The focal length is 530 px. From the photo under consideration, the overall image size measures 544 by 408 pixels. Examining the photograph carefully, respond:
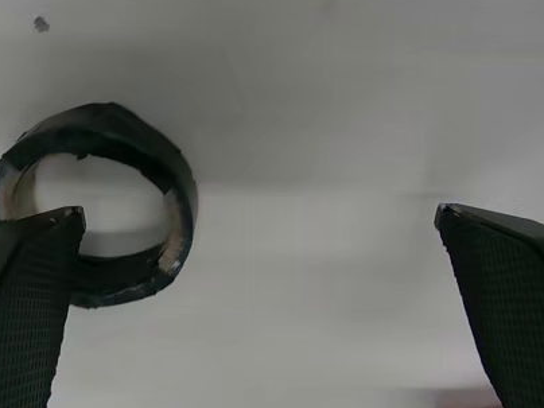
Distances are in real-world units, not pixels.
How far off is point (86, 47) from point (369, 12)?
0.058 meters

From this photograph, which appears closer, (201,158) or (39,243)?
(39,243)

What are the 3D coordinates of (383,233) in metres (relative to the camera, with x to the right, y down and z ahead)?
(0.025, 0.007, 0.124)

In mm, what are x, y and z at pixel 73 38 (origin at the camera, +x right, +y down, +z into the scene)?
(-41, -34, 104)

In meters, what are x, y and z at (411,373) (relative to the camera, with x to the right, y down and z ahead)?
(0.037, 0.045, 0.146)

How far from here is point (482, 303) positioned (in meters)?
0.091

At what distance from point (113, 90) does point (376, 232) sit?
0.067 m

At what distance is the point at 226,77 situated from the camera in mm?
108

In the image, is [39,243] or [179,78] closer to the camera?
[39,243]

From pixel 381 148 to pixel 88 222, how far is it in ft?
0.228

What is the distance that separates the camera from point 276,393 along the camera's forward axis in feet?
0.501

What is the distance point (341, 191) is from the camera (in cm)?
12.0

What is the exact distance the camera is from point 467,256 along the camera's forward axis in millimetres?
97

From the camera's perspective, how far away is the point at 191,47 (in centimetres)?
10.6

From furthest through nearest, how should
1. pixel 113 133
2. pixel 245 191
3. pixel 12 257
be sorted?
pixel 245 191 → pixel 113 133 → pixel 12 257

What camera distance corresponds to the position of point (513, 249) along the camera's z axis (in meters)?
0.081

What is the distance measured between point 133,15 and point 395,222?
73 millimetres

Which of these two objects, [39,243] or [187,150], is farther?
[187,150]

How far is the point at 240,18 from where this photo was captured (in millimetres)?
103

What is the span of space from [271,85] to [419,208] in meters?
0.043

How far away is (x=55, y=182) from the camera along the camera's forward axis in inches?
4.60

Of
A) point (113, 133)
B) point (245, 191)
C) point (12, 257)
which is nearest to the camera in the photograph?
point (12, 257)

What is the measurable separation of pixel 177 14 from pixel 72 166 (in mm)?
41
